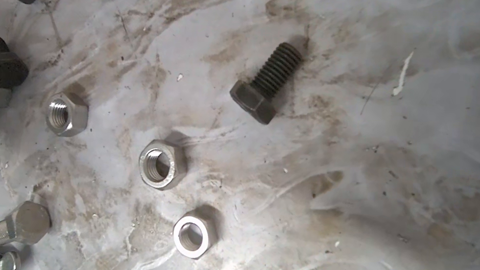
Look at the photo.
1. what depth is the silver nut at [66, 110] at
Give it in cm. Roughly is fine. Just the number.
21
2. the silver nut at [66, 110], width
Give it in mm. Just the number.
27
